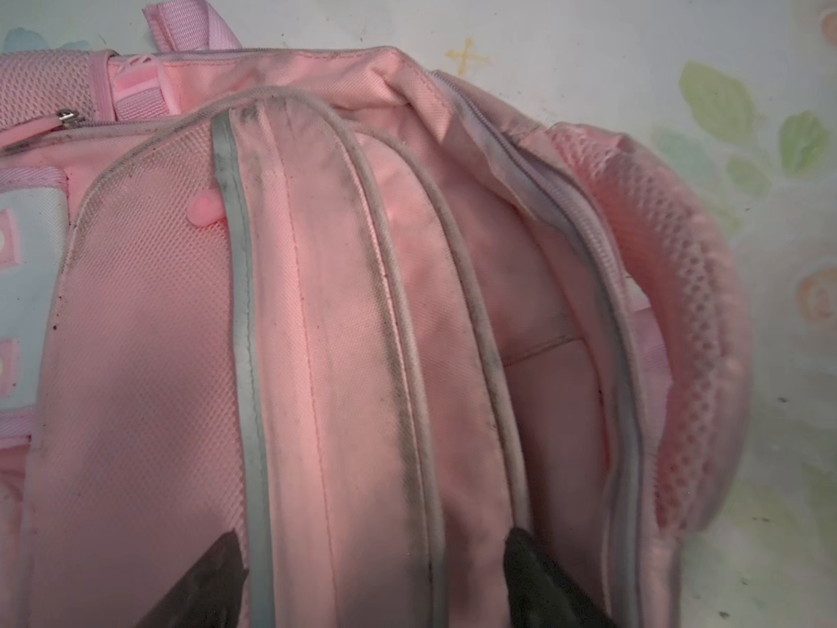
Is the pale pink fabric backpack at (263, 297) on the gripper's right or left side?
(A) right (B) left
B
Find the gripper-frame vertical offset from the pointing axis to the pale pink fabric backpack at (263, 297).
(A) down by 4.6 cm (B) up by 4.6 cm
B
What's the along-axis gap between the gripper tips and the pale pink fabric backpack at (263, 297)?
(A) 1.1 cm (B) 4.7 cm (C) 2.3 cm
B
